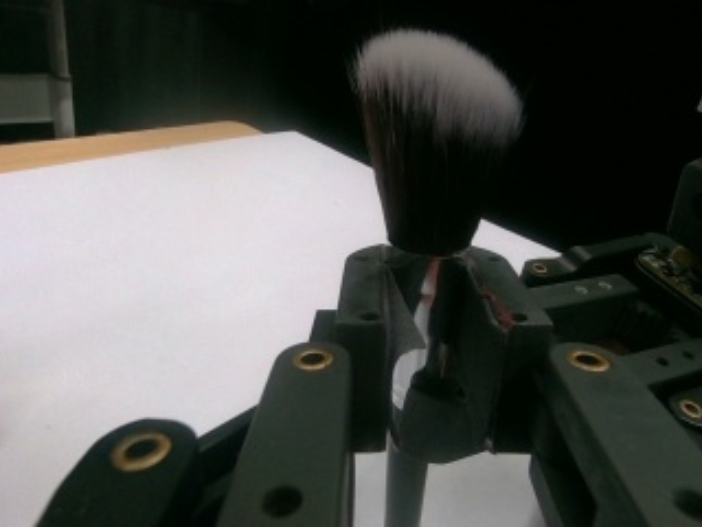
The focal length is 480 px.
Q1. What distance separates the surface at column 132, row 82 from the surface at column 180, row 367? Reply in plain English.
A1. Around 214.7 cm, point to point.

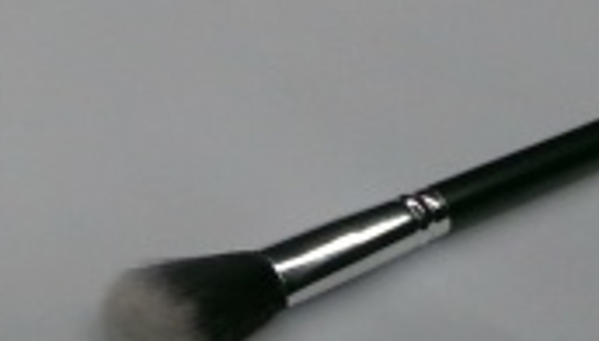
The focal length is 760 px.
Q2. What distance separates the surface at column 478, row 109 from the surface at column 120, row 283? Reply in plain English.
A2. Around 12.2 cm, point to point.

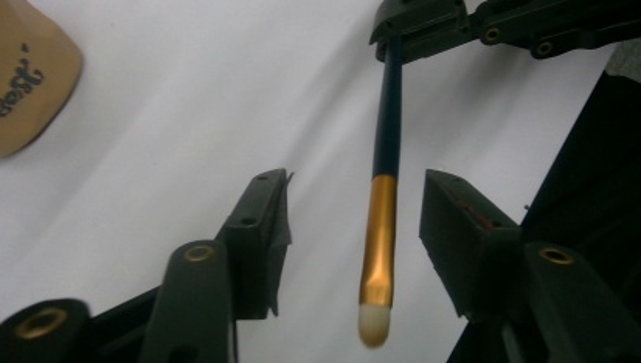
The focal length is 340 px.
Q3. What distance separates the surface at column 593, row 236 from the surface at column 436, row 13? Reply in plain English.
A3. Around 20.2 cm, point to point.

